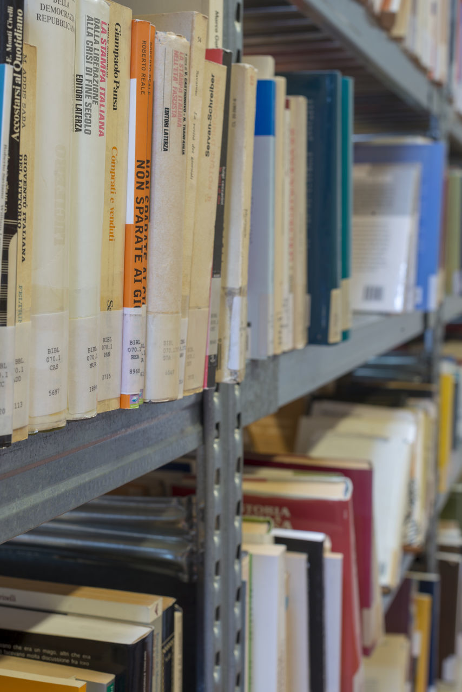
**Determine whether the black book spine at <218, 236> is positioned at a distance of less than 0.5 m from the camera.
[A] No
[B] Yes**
[A]

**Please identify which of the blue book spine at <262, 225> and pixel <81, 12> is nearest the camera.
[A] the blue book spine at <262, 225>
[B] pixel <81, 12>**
[B]

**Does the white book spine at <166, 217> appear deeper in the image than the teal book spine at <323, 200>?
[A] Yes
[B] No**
[B]

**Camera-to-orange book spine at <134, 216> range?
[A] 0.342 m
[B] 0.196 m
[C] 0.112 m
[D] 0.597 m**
[D]

